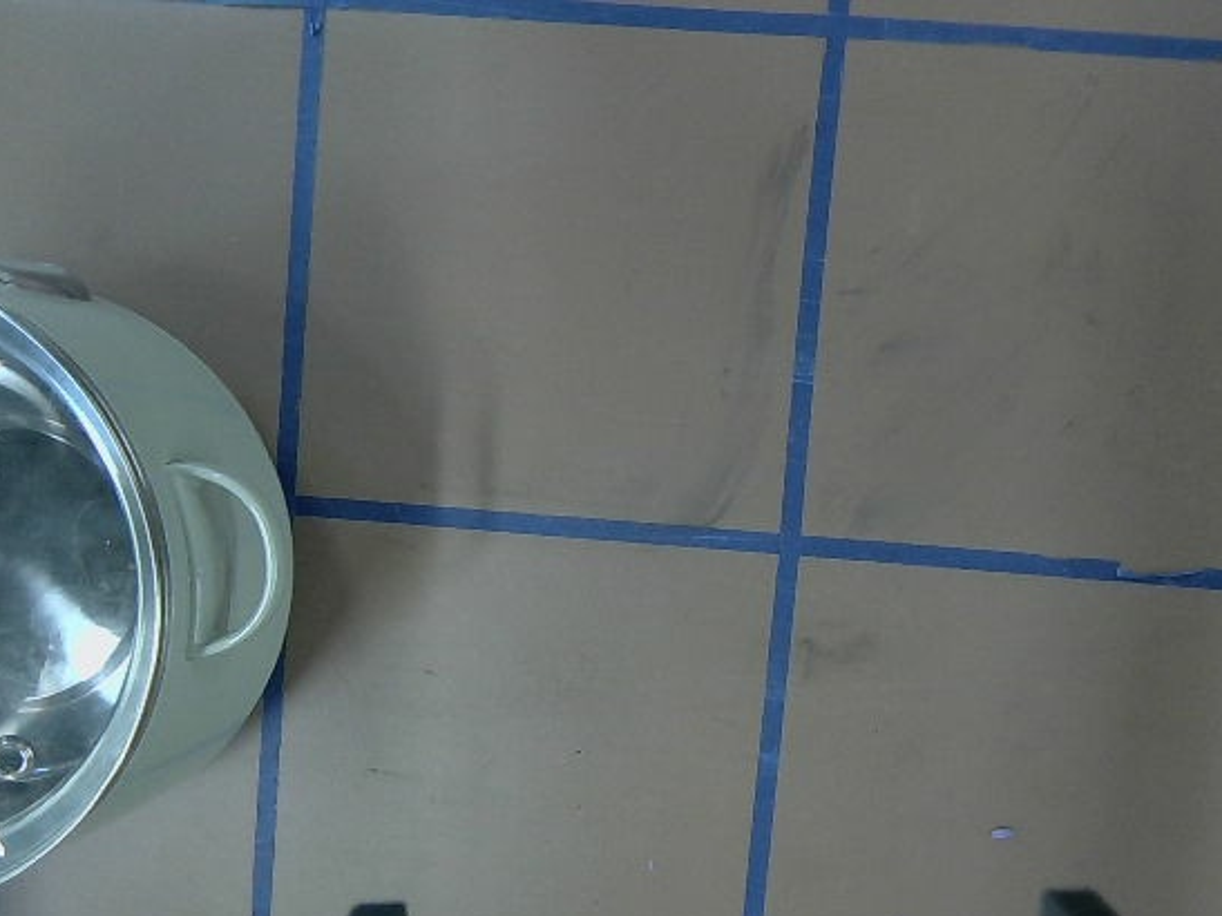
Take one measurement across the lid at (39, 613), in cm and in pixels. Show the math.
Actual span ≈ 18.8 cm
Opposite edges: (39, 336), (39, 854)
Span in pixels = 854 − 336 = 518 px
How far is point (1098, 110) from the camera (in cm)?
47.0
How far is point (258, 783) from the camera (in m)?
0.513
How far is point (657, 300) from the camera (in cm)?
48.6
